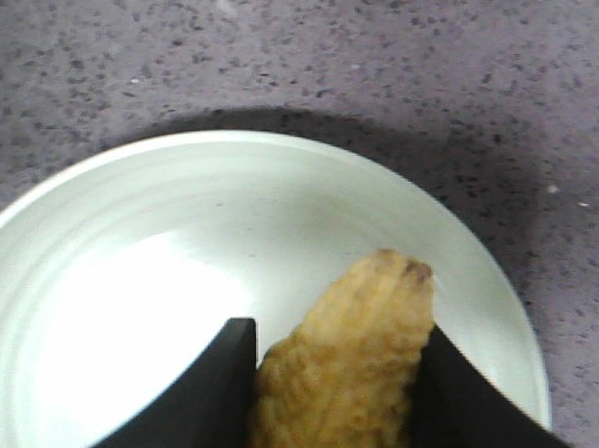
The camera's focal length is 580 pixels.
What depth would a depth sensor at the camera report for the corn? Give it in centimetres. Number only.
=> 8.8
